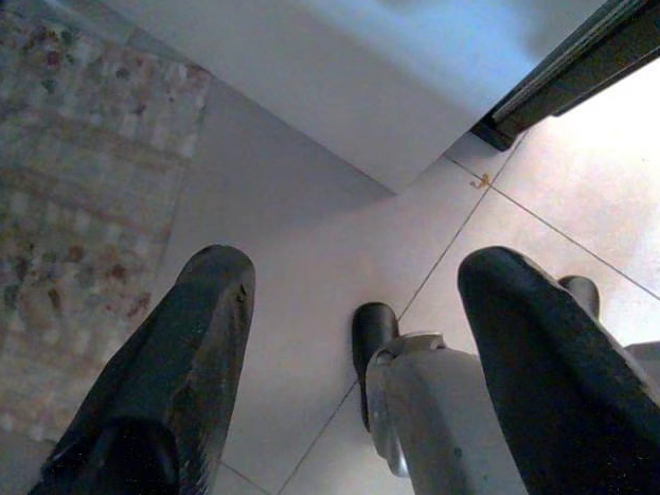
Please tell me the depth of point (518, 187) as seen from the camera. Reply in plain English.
About 0.618 m from the camera.
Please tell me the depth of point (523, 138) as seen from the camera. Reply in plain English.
About 0.617 m from the camera.
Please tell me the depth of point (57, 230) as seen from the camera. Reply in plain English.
About 0.648 m from the camera.
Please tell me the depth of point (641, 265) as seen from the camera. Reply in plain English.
About 0.611 m from the camera.
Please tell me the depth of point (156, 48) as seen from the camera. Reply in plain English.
About 0.642 m from the camera.
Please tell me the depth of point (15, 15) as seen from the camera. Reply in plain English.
About 0.653 m from the camera.
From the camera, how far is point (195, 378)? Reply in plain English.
Roughly 0.062 m.
